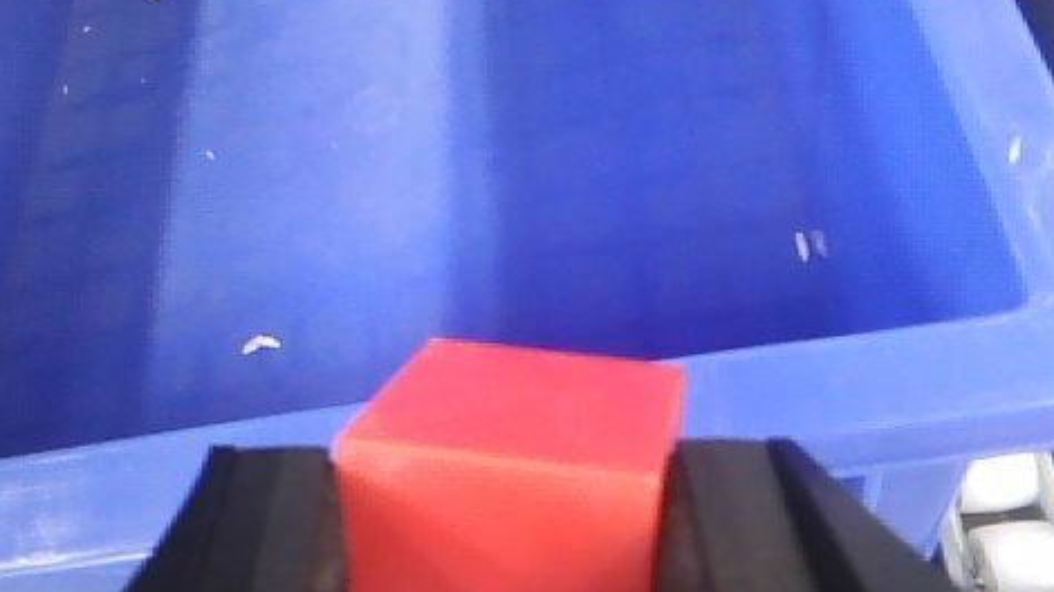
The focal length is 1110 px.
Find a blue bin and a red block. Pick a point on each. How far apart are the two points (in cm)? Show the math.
Blue bin: pixel (238, 54), depth ≈ 49.1 cm
Red block: pixel (503, 474), depth ≈ 10.4 cm
Difference in the image plane ≈ 15.1 cm
Depth difference = 49.1 - 10.4 = 38.7 cm
Total distance = sqrt(difference in the image plane^2 + depth difference^2) = sqrt(15.1^2 + 38.7^2) = 41.5 cm
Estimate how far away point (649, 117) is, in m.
0.42
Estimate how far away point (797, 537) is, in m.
0.10
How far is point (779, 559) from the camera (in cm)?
9.2
